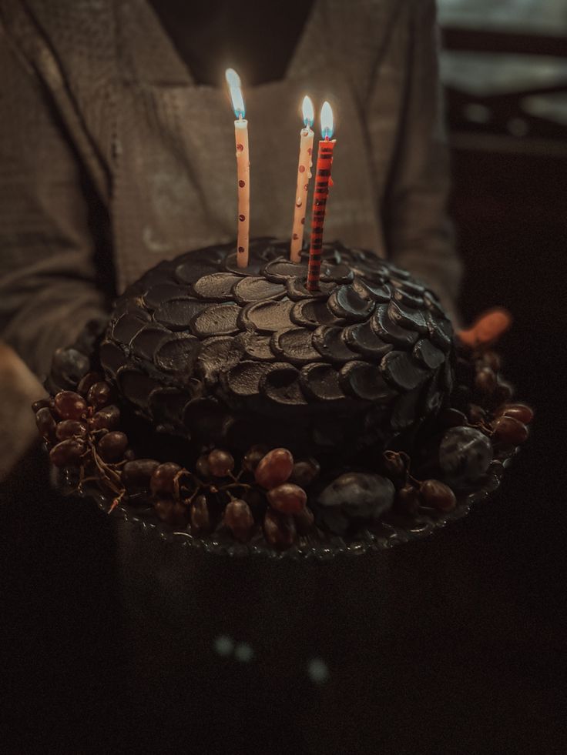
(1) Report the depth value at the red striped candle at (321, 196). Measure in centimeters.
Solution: About 52.2 cm.
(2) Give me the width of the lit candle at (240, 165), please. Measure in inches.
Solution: About 0.3 in.
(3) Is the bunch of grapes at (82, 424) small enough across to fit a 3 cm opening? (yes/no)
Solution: No.
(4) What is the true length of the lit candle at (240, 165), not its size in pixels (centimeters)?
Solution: About 11.3 cm.
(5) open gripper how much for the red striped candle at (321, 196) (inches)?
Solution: About 0.3 in.
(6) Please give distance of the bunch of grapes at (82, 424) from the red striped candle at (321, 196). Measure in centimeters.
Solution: About 18.7 cm.
